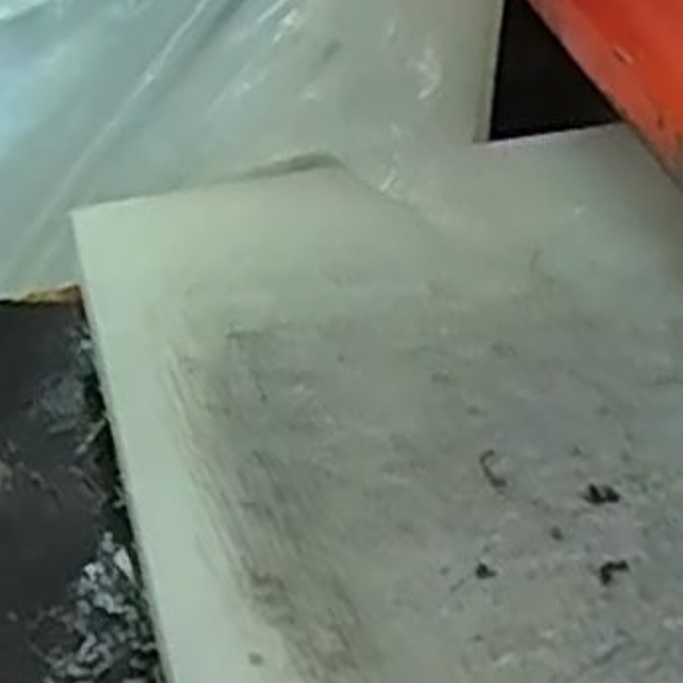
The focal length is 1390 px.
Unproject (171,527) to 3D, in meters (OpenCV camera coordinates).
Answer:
(-0.057, 0.062, 0.471)

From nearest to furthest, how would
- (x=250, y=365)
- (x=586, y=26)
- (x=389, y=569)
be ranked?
(x=389, y=569), (x=250, y=365), (x=586, y=26)

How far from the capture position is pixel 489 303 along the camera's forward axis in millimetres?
543

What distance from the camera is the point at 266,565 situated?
45.4 centimetres

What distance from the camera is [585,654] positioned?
0.437 m

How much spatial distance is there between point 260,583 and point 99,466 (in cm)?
10.5

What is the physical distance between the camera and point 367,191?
0.575 m

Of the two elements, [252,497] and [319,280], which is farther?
[319,280]

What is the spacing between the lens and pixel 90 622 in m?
0.481

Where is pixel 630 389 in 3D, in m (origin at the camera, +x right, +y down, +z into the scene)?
(0.104, 0.017, 0.514)

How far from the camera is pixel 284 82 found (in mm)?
608

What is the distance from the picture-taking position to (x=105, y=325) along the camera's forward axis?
0.535 meters

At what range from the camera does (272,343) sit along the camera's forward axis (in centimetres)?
52.6

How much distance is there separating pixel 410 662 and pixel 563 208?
0.723 feet

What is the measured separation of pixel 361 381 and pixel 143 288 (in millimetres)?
96

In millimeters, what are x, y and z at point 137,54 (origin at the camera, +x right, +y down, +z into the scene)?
(-100, -141, 671)

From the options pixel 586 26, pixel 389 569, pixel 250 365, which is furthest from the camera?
pixel 586 26

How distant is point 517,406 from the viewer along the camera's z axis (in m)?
0.508

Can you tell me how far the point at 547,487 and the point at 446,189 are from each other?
147 mm

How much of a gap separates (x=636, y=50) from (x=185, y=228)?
7.74 inches

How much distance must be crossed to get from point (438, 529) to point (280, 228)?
158 millimetres

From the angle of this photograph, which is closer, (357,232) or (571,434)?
(571,434)

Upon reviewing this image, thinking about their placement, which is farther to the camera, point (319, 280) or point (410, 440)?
point (319, 280)
